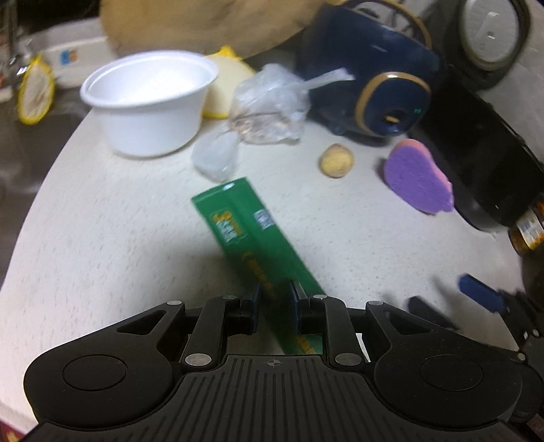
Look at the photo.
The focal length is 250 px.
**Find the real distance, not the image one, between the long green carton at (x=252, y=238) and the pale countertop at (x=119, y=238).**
114mm

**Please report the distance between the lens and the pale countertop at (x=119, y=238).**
186mm

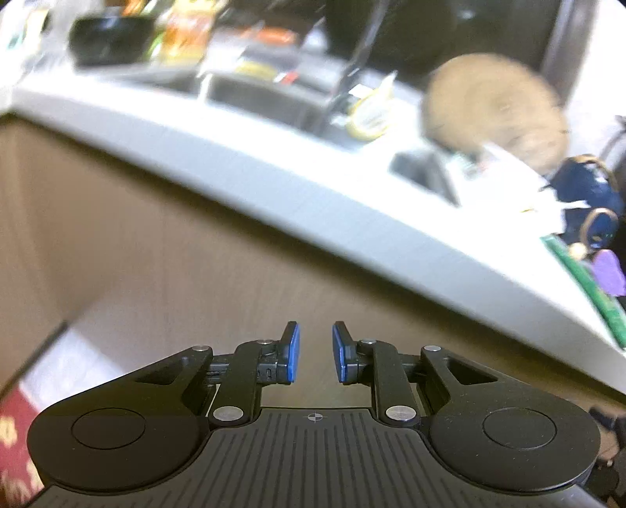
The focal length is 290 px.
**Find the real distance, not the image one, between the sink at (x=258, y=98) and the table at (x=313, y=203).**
567mm

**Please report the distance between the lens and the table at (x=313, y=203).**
227mm

